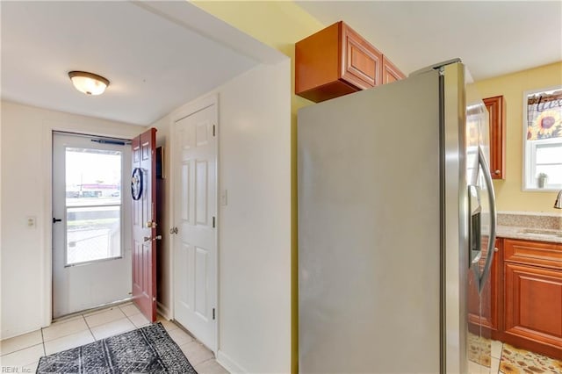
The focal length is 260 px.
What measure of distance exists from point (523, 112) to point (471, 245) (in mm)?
2333

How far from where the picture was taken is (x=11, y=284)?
2.47m

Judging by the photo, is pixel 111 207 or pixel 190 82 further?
pixel 111 207

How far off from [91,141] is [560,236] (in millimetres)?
4659

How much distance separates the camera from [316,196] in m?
1.30

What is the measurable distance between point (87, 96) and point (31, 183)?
1111mm

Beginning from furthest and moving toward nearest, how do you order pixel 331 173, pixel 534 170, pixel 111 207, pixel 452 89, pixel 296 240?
1. pixel 111 207
2. pixel 534 170
3. pixel 296 240
4. pixel 331 173
5. pixel 452 89

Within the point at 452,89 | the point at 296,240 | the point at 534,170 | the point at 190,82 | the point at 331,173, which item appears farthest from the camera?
the point at 534,170

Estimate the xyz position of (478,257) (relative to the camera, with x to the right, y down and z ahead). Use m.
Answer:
(0.77, 0.28, 1.01)

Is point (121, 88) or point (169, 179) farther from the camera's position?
point (169, 179)

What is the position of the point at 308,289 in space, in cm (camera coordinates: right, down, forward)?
(14, 53, 134)

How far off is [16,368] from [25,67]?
227 centimetres

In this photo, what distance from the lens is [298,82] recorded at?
4.91ft

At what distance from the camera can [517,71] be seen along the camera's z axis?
2383 mm

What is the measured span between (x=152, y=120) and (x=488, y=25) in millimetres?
3266

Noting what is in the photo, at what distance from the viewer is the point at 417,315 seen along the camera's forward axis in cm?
94

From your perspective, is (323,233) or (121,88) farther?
(121,88)

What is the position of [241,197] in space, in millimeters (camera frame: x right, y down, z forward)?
(-284, 78, 1834)

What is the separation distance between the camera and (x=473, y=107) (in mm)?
1015

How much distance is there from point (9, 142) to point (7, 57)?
1303 mm

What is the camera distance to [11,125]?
8.16ft

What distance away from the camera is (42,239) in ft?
8.62

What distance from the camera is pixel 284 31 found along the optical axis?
1462 mm
